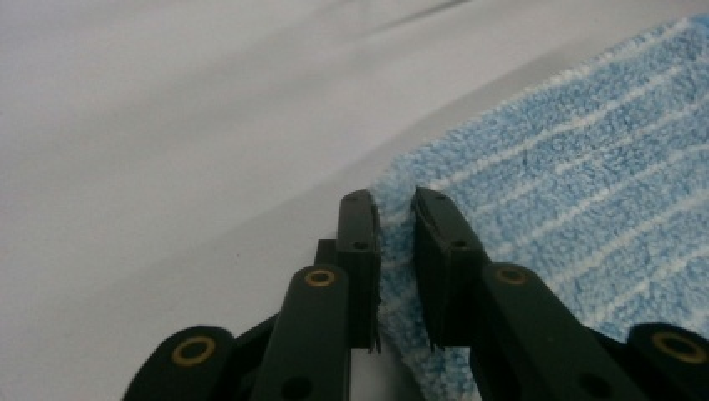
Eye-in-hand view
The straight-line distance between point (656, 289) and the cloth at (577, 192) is 2.9 centimetres.
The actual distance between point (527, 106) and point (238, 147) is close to 9.1 centimetres.
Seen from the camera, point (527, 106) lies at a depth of 10.3 centimetres.
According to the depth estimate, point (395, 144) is 13.2 centimetres from the camera.
